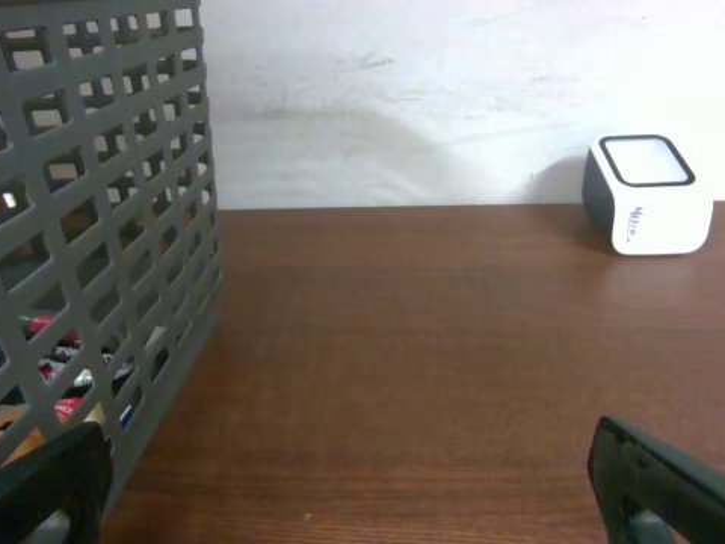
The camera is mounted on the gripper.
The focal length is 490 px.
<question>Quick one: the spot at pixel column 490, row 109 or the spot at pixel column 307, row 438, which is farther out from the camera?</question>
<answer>The spot at pixel column 490, row 109.</answer>
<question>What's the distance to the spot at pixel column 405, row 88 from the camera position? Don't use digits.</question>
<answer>Fifty-six centimetres.</answer>
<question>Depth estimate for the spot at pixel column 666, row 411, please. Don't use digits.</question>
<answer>Thirty-two centimetres.</answer>
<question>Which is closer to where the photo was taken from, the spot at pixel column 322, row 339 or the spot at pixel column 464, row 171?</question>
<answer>The spot at pixel column 322, row 339.</answer>
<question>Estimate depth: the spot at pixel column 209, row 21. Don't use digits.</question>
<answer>Fifty-five centimetres.</answer>
